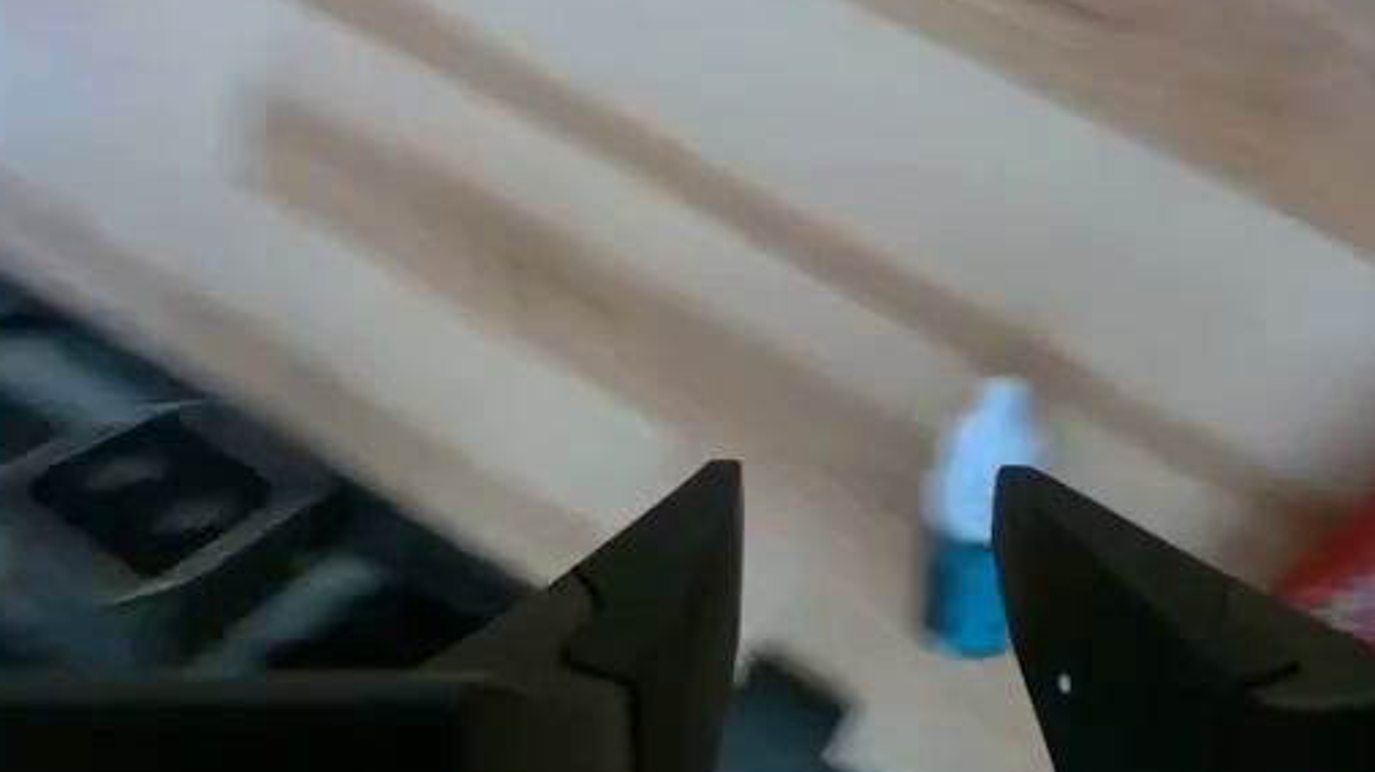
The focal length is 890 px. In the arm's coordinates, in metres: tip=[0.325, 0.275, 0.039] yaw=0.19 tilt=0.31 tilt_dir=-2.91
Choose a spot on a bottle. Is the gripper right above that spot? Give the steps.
Bottle: at (990, 441)
Spot straight below the gripper: (940, 357)
Error right in the picture ≈ 0.011 m
Error up in the picture ≈ -0.013 m
Picture right, in the arm's axes = (cos(yaw), sin(yaw)) = (cos(0.19), sin(0.19)) = (0.982, 0.189)
Picture up, in the arm's axes = (-sin(yaw), cos(yaw)) = (-0.189, 0.982)
Move = error right × picture right + error up × picture up = 0.011 × (0.982, 0.189) + (-0.013) × (-0.189, 0.982) = (0.013, -0.011) m
Goal = tip + move = (0.325, 0.275) + (0.013, -0.011) = (0.338, 0.264) m
Length of the move = √(0.013² + (-0.011)²) = 0.017 m
Lined up (within 0.02 m)? 0.017 < 0.02, so yes
